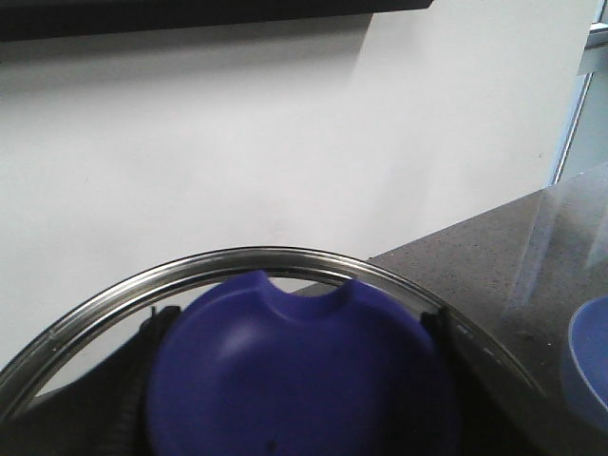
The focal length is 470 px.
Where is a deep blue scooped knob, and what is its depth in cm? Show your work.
Location: (264, 370)
Opposite edges: (155, 363), (441, 363)
Size in the image = 441 - 155 = 286 px
Physical size ≈ 5.4 cm
Depth = focal length × physical size / size in the image = 470 × 5.4 / 286 = 8.9 cm
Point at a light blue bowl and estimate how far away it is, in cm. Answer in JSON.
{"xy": [585, 353], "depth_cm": 39.7}
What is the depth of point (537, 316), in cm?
51.3
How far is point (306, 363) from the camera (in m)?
0.096
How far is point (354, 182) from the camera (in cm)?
51.8
